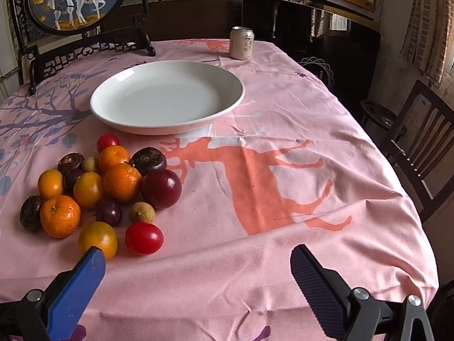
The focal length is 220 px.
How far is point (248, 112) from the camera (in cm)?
33.9
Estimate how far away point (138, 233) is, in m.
0.179
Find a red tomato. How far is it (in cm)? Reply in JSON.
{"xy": [144, 239], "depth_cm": 17.7}
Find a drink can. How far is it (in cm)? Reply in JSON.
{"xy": [241, 36], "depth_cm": 48.2}
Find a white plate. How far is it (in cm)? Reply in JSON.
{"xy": [164, 97], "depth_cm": 36.5}
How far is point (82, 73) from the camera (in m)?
0.499
